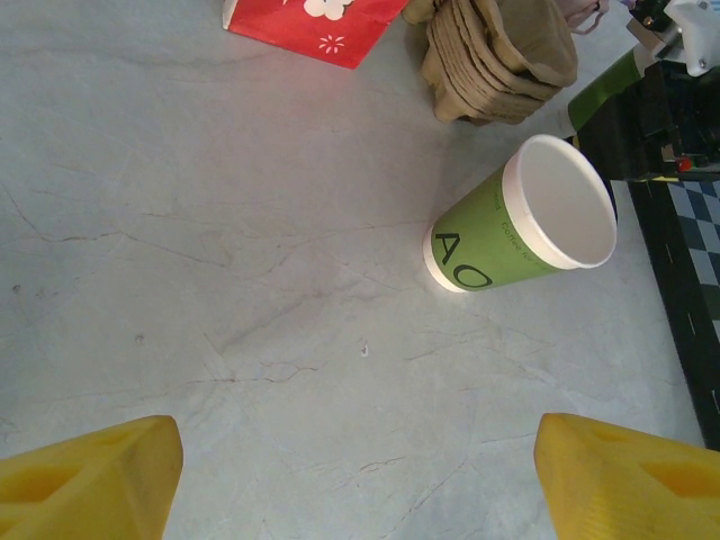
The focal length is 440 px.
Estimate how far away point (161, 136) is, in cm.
27.1
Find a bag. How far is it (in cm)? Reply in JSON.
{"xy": [331, 30], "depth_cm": 32.7}
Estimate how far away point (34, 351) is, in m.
0.21
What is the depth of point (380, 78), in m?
0.38
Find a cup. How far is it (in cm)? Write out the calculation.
Location: (491, 250)
Opposite edges: (430, 228), (607, 193)
Size in pixels = sqrt((607 - 430)**2 + (228 - 193)**2) = 180 px
Actual size ~ 12.0 cm
Depth = focal length * actual size / size in pixels = 440 * 12.0 / 180 = 29.3 cm
